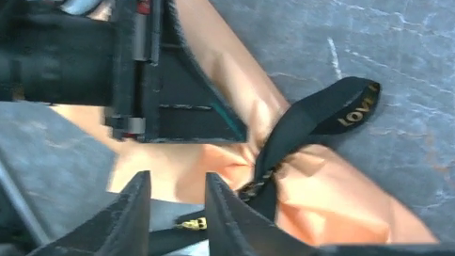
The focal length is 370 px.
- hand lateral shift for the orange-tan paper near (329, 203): Right 4 inches
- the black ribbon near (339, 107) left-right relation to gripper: Right
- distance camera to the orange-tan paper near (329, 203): 9 inches
